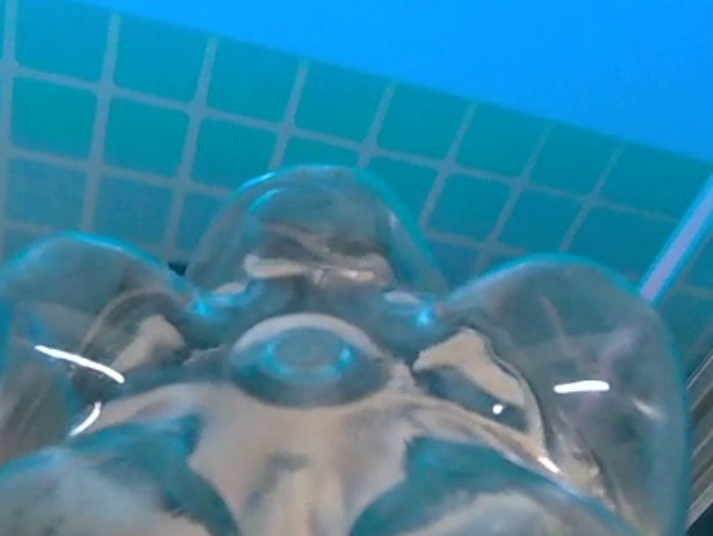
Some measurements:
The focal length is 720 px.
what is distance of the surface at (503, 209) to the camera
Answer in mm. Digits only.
346
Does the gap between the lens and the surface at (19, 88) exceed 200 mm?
yes
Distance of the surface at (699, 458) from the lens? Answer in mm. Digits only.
427
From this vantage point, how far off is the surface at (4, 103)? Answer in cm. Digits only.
27.3
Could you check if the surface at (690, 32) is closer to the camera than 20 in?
yes
